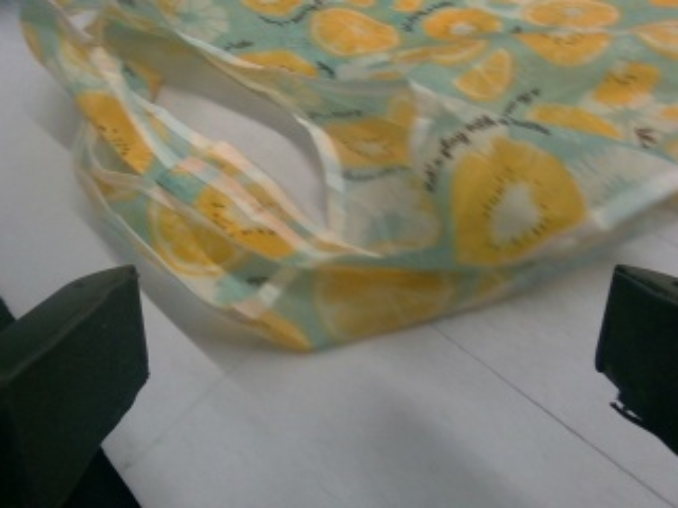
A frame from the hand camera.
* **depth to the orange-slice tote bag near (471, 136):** 6in
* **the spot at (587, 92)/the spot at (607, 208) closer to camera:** the spot at (607, 208)
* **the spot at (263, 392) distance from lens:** 6in
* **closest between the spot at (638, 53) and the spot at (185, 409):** the spot at (185, 409)
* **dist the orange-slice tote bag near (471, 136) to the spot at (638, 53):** 6in
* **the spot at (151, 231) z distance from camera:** 8in
